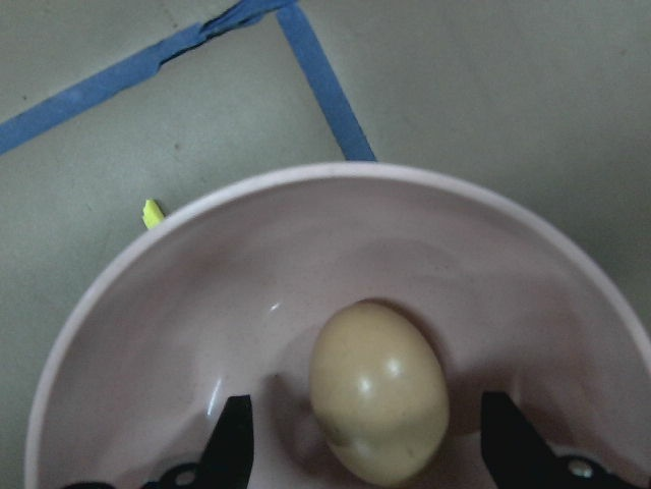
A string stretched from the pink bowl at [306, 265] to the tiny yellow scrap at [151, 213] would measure 6.2 centimeters.
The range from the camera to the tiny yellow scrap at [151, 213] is 17.1 centimeters.
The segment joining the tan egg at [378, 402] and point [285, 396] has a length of 4.3 centimeters.
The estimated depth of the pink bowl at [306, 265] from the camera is 15.8 centimeters.
